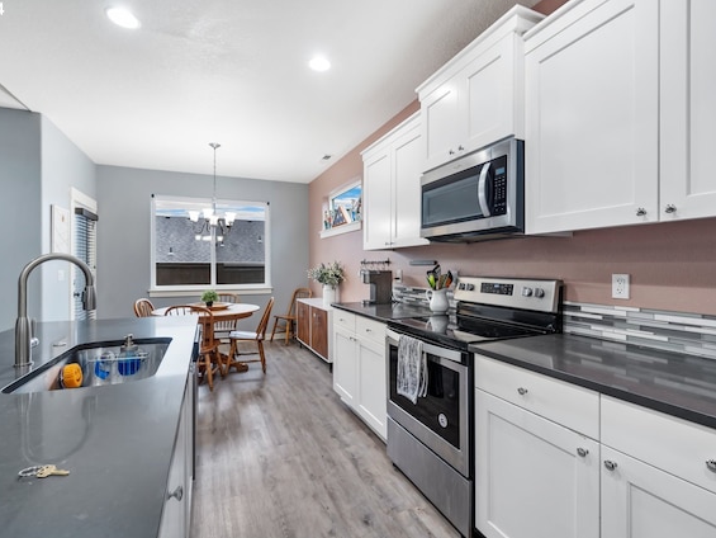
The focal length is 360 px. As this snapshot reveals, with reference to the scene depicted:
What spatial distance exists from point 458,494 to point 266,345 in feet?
13.9

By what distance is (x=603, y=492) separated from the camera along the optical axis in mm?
1117

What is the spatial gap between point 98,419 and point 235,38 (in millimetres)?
2372

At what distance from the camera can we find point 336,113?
11.4 feet

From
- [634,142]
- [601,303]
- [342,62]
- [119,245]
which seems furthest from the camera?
[119,245]

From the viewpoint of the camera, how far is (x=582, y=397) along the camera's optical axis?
1169 mm

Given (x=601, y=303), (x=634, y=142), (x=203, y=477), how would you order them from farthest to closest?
(x=203, y=477), (x=601, y=303), (x=634, y=142)

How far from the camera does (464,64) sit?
6.72ft

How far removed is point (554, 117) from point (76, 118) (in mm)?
4199

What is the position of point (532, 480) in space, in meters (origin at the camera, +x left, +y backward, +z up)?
(-0.64, -1.35, -0.78)

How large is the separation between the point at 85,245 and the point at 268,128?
9.94 ft

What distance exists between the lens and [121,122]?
3652 millimetres

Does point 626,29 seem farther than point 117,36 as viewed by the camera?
No

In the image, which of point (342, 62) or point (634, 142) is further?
point (342, 62)

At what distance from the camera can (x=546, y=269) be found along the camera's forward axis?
2.01 m

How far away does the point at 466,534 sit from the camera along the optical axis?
63.9 inches

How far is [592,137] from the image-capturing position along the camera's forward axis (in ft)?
4.92

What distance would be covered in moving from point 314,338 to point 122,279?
10.0 ft

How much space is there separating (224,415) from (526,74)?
10.3 ft

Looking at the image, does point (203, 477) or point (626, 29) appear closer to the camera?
point (626, 29)

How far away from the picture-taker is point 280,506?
1897 millimetres

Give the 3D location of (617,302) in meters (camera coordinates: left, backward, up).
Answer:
(-1.17, -1.65, -0.15)

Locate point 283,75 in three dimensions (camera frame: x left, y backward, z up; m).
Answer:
(0.57, -2.76, 1.48)
